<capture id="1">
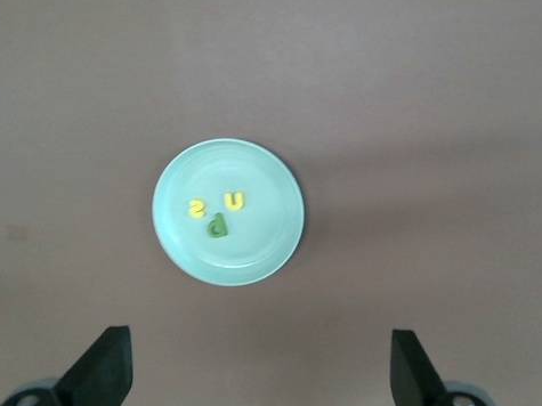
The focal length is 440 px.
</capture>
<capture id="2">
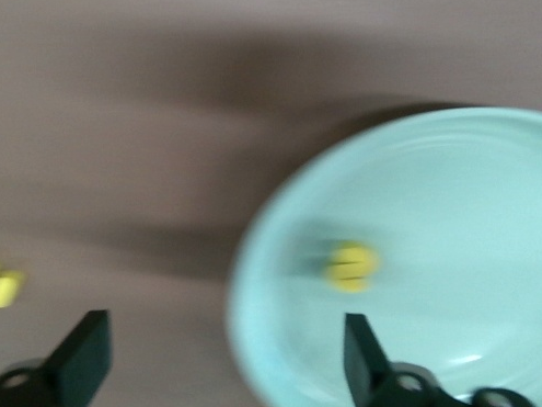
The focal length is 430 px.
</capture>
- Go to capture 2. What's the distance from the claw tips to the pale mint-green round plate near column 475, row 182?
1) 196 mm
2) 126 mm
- 2) 126 mm
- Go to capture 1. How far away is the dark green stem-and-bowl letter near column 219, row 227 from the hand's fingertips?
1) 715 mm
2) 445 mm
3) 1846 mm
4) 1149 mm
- 2) 445 mm
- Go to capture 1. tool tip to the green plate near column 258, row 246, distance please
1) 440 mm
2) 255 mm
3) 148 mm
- 1) 440 mm
